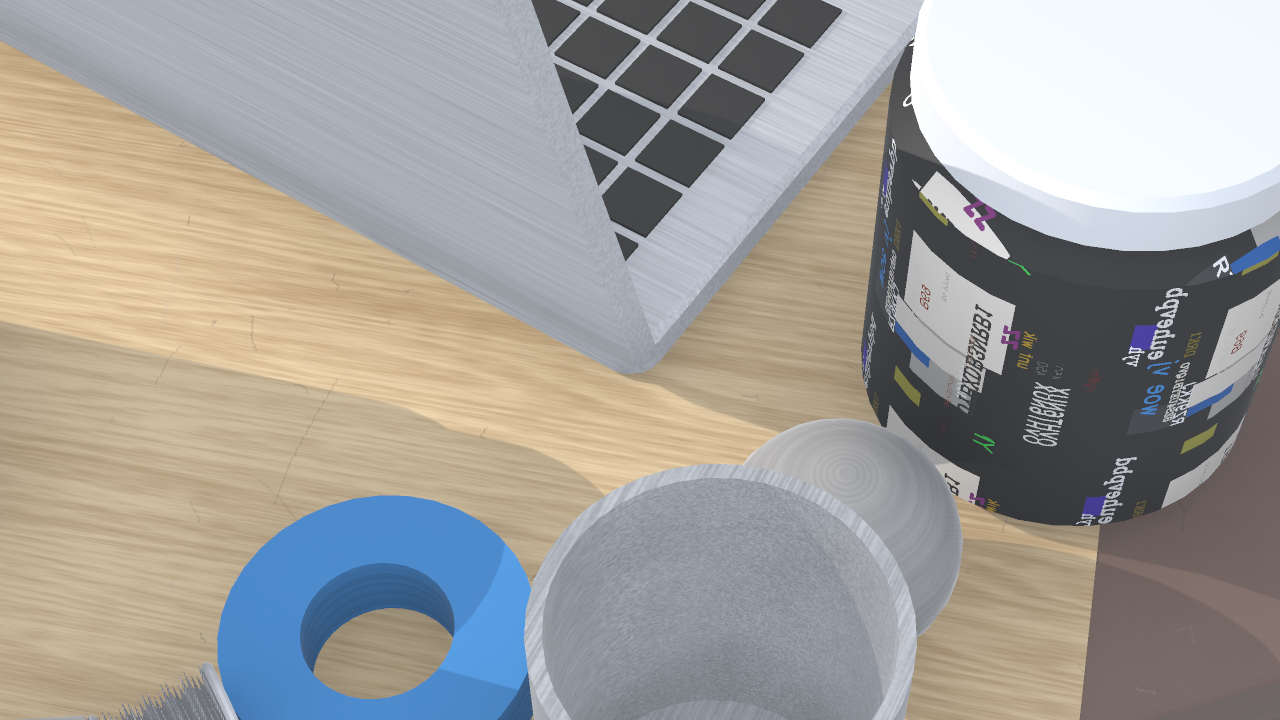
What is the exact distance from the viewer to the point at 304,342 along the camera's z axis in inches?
19.75

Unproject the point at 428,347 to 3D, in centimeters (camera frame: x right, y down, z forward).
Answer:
(-5.0, -0.3, 50.0)

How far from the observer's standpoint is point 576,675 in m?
0.397

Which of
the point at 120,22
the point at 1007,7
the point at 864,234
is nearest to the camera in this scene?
the point at 1007,7

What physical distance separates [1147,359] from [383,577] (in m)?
0.165

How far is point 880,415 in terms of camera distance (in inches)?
18.72

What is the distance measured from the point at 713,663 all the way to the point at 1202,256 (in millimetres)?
126

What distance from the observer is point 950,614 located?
1.491ft

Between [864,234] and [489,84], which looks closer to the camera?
[489,84]

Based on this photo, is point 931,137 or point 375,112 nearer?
point 931,137

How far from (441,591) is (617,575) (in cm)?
6.6

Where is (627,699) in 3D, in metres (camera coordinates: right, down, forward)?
(-0.003, 0.069, 0.427)

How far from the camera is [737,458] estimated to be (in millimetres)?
480

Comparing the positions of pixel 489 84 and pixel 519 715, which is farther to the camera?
pixel 519 715

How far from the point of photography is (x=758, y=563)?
392 mm

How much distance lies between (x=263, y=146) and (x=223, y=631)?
0.420ft

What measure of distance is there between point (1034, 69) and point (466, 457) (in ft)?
0.528

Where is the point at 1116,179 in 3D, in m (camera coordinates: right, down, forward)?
(0.087, -0.033, 0.383)

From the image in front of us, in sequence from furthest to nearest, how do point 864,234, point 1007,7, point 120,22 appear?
1. point 864,234
2. point 120,22
3. point 1007,7

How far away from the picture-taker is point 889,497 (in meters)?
0.414

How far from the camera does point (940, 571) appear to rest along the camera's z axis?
1.377ft

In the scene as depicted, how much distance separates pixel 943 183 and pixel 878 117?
140 mm

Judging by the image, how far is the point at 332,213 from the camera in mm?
520
